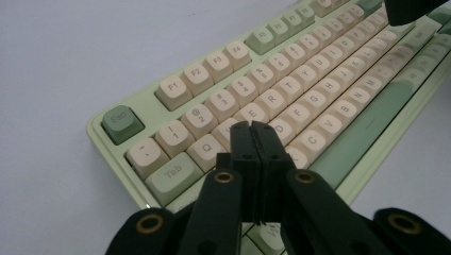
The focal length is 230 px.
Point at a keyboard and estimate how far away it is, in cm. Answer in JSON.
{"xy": [332, 75], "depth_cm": 17.4}
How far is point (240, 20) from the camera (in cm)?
25.6
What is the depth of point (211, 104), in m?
0.147
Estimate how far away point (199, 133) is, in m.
0.139
